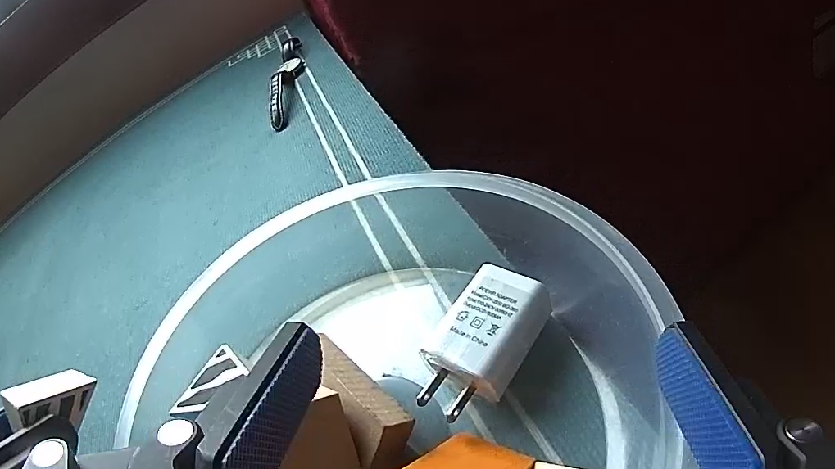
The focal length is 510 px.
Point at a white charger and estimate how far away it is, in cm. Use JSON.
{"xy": [487, 332], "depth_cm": 16.4}
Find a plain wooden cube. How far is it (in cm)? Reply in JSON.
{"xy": [377, 421], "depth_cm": 14.3}
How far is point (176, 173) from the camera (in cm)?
37.2
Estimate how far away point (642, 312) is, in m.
0.144
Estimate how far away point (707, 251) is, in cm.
86.6
